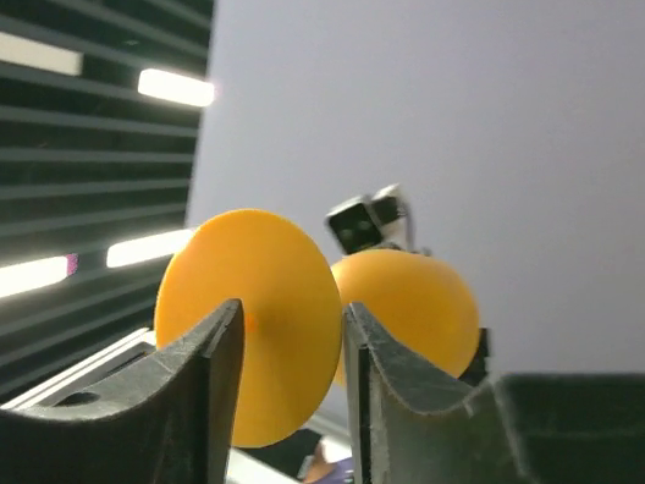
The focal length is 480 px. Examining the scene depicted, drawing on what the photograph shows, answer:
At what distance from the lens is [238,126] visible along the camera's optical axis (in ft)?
2.741

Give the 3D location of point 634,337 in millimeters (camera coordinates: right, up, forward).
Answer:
(440, -135, 678)

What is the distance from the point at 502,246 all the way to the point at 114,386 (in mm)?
709

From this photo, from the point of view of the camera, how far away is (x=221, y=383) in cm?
10.3

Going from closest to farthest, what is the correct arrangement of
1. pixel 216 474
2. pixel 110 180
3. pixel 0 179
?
pixel 216 474 → pixel 0 179 → pixel 110 180

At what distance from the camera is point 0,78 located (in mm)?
1865

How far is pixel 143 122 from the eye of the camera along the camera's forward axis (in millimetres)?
2572

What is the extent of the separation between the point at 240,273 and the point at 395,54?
646mm

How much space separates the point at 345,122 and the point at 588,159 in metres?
0.350

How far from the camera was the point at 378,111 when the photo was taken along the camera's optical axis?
2.435 ft

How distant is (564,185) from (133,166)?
2422 mm

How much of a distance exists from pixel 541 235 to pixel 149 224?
2561mm

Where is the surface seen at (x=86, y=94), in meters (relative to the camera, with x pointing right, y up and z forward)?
(-1.109, 0.690, 2.226)

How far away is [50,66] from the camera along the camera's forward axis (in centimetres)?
197.8

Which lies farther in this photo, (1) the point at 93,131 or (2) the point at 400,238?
(1) the point at 93,131

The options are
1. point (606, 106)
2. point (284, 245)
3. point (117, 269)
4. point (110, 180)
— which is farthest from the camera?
point (117, 269)

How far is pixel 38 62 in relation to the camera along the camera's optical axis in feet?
6.319

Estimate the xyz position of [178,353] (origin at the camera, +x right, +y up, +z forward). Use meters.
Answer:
(-0.029, -0.022, 0.094)

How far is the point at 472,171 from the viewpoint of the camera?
71.0 centimetres

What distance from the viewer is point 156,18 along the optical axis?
2385 mm

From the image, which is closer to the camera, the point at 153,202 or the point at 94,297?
the point at 94,297

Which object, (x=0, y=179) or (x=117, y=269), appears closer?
(x=0, y=179)

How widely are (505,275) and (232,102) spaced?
53.0 cm
